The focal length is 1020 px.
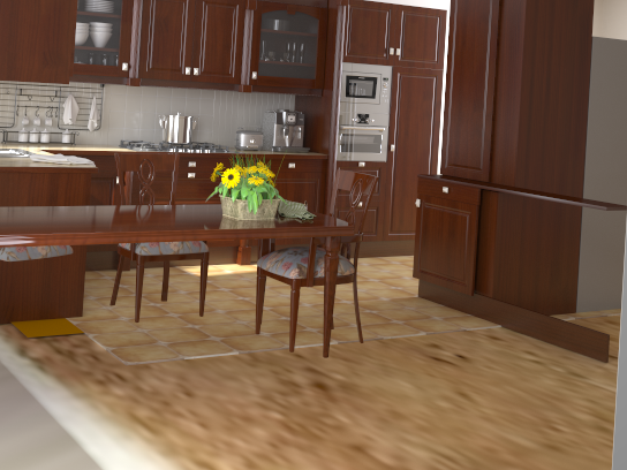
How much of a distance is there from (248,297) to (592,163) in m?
2.32

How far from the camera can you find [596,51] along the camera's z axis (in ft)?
20.5

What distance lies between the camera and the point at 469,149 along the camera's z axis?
20.9 ft

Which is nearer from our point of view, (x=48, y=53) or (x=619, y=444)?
(x=619, y=444)

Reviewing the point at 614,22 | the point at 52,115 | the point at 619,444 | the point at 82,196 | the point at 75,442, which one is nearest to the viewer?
the point at 619,444

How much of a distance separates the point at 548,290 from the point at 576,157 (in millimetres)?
847

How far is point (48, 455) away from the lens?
3.76m

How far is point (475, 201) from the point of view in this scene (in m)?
6.09

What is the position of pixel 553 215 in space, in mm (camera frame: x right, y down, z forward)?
(1480, -110, 6240)

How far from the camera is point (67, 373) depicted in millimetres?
4738

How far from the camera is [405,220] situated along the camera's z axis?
8.27m

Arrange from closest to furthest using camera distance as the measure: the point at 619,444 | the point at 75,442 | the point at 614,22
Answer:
the point at 619,444
the point at 75,442
the point at 614,22

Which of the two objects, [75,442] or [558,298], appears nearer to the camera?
[75,442]

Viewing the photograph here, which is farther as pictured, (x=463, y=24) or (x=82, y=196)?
(x=463, y=24)

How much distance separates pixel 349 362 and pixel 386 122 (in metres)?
3.32

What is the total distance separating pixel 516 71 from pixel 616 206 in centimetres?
120

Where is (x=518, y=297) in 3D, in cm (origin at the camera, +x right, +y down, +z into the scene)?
(123, 38, 619)

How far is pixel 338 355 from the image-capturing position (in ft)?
17.2

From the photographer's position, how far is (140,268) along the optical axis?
4809 mm

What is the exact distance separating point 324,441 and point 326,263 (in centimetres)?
72

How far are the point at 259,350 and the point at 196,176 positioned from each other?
2372 mm

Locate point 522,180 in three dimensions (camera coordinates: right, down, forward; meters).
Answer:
(1.26, -0.32, 6.07)

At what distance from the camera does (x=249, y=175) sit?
14.3 ft
